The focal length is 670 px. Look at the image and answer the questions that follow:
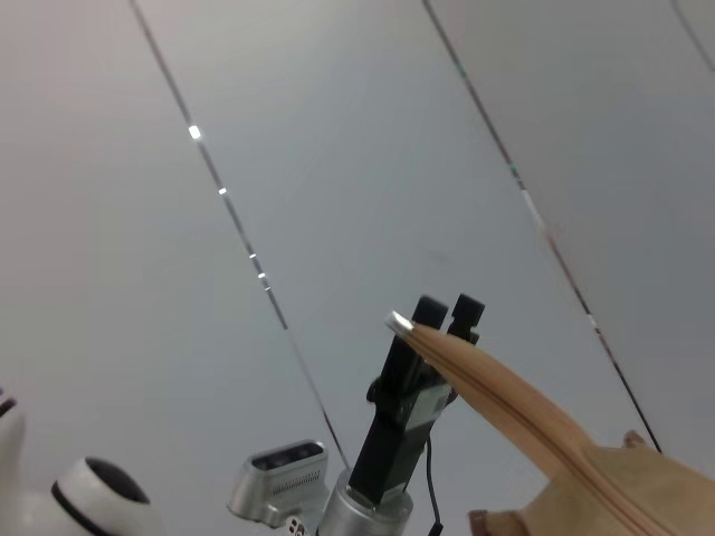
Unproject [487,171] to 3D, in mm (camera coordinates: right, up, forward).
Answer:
(181, 145, 1001)

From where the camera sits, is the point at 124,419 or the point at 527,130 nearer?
the point at 124,419

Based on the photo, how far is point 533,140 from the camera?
3.305 feet

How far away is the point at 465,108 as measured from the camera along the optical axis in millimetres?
1018

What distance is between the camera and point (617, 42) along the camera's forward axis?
3.440 feet

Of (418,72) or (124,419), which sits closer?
(124,419)

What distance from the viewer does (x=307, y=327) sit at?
36.15 inches

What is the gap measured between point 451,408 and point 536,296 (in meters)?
0.203

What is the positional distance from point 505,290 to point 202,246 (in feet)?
1.403

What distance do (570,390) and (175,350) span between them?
54.0cm

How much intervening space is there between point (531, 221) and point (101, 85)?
635 millimetres

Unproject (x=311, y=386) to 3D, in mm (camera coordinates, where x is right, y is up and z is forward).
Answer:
(-72, -157, 902)

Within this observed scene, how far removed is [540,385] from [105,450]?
0.578 meters

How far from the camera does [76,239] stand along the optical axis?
0.898m

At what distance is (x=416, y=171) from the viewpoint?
3.236 feet

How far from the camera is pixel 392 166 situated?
3.226 feet

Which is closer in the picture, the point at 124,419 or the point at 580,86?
the point at 124,419

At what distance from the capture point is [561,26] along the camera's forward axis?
1.047m

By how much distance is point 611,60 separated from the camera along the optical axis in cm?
104.2

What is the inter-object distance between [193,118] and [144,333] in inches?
12.07

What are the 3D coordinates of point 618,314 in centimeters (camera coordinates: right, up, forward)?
(36.0, -6.4, 96.8)
